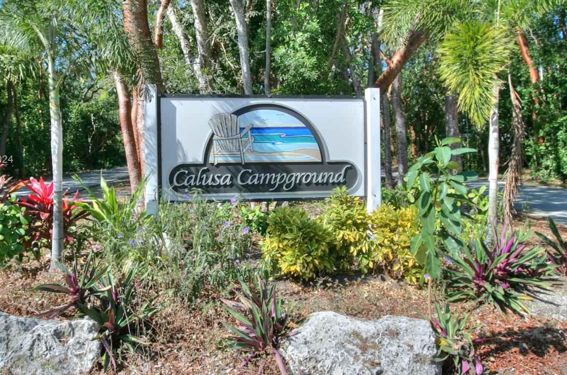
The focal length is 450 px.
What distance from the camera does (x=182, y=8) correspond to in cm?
1281

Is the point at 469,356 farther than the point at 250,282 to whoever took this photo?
No

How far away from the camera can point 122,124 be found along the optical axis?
6.43 meters

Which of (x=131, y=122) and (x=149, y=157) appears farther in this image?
(x=131, y=122)

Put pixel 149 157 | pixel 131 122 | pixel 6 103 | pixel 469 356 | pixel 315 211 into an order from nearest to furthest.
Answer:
pixel 469 356, pixel 149 157, pixel 131 122, pixel 315 211, pixel 6 103

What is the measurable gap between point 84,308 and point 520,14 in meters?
6.18

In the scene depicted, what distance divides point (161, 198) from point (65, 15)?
7.41 ft

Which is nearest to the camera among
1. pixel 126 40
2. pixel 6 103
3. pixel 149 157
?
pixel 126 40

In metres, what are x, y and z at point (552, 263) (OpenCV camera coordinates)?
(2.93, 0.82, 5.24)

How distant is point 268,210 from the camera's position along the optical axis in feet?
22.8

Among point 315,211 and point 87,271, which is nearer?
point 87,271

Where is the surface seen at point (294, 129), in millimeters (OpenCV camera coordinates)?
(142, -756, 5852)

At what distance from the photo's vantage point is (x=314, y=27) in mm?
9451

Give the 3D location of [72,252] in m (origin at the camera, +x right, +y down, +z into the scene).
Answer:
(-2.33, 0.72, 4.83)

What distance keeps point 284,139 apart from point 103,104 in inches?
859

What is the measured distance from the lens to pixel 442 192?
3446mm

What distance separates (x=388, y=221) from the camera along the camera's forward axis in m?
5.14

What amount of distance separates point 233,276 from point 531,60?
15814 millimetres

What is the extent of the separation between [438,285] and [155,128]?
362cm

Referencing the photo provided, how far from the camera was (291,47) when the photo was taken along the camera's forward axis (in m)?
9.82

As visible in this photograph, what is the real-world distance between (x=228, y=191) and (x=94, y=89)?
2111 centimetres

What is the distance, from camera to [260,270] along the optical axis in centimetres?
457

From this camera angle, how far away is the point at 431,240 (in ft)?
11.3
